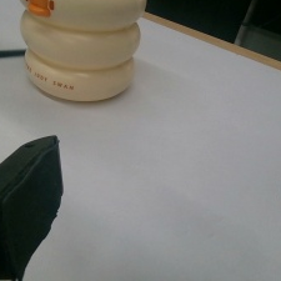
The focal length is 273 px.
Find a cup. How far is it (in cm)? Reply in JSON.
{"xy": [80, 37], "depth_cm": 20.4}
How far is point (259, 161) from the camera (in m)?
0.229
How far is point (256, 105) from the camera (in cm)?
30.2
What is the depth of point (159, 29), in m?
0.437
